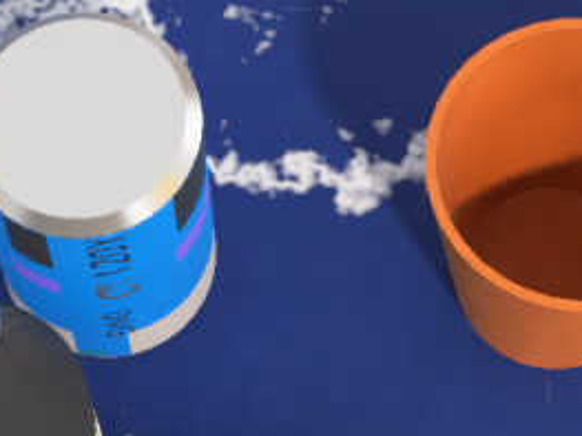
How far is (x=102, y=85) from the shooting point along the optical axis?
77.0 cm

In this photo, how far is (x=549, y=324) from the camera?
796mm

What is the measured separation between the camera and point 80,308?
2.694ft

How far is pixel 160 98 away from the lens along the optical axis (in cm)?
76.9

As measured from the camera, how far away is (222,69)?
2.962 ft

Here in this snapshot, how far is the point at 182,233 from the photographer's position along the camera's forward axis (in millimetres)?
797

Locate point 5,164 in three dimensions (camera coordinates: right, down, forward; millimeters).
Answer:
(-77, -14, 763)

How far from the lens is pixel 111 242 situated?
0.767 meters

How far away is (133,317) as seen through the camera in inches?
32.84

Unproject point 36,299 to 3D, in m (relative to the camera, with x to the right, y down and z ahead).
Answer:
(-0.075, 0.024, 0.830)
